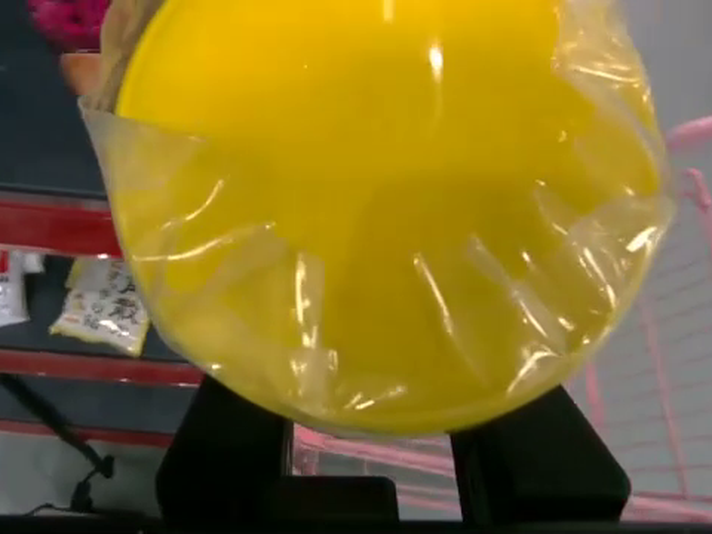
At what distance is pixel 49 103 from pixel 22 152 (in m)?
0.047

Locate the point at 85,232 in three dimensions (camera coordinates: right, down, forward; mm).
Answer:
(-186, -24, 324)

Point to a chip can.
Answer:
[384,208]

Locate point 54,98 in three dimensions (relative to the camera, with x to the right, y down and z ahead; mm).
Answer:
(-225, -126, 349)

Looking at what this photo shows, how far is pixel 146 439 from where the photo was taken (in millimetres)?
1027

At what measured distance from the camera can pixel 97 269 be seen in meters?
0.700

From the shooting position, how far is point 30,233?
1.067 ft

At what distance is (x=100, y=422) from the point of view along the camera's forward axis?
1.005 metres

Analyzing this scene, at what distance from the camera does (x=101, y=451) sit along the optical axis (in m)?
1.035

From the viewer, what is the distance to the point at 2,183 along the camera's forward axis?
0.310m

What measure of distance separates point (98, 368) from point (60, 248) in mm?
423

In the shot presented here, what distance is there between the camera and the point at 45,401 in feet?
3.293

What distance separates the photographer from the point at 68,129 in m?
0.338
